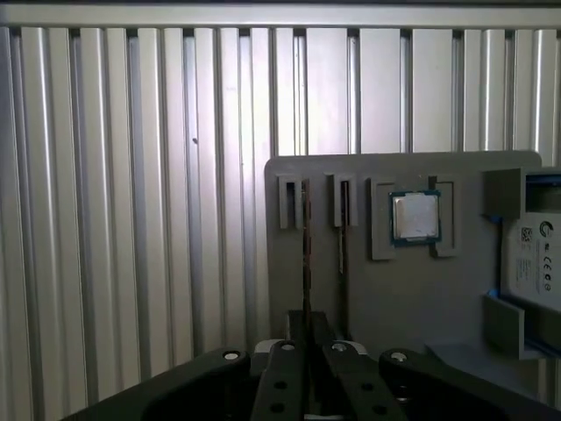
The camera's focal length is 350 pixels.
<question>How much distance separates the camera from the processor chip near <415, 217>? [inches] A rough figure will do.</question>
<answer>I'd estimate 9 inches.</answer>
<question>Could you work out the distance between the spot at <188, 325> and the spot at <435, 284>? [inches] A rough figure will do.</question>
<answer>Best guess: 7 inches.</answer>
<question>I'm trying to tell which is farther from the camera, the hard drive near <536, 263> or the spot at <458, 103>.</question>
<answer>The spot at <458, 103> is further away.</answer>
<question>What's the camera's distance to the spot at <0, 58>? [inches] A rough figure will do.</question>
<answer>Depth: 9 inches.</answer>
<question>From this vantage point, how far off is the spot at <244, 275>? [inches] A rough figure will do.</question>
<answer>That's 10 inches.</answer>
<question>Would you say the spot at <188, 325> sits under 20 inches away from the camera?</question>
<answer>Yep.</answer>
